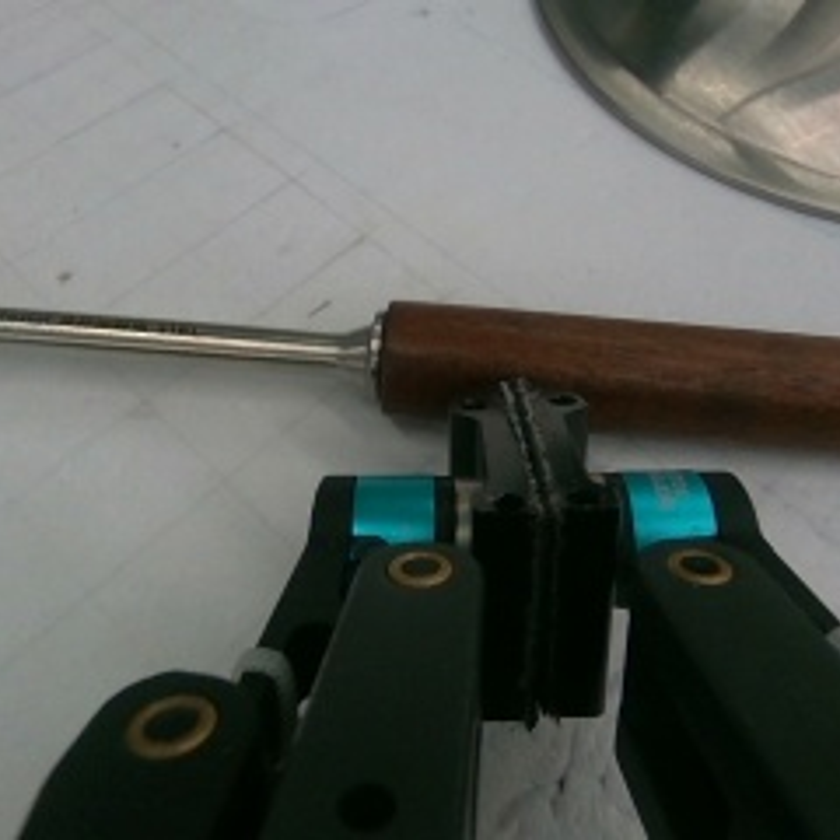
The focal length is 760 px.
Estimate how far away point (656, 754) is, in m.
0.066
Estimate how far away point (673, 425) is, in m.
0.113
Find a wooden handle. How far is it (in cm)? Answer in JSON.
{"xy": [666, 376], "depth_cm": 11.0}
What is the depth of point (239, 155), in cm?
14.3
